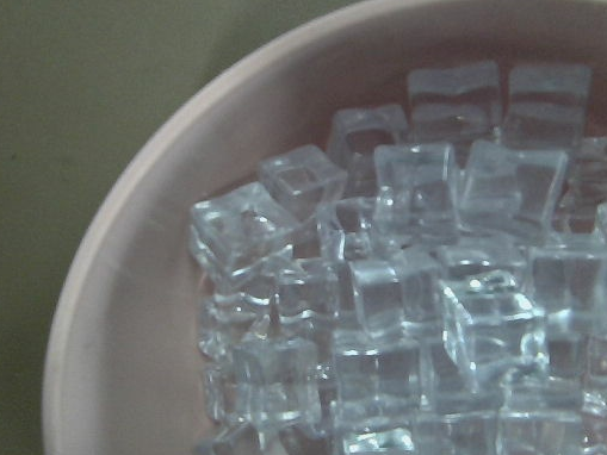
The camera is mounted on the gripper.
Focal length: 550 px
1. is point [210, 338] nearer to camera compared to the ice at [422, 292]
nope
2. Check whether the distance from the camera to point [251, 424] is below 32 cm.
yep
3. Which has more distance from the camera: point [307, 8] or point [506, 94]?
point [307, 8]
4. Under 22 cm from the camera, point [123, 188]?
yep
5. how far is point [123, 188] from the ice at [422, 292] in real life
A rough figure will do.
about 9 cm
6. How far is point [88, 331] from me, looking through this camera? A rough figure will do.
about 13 cm
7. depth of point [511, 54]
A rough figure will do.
about 14 cm
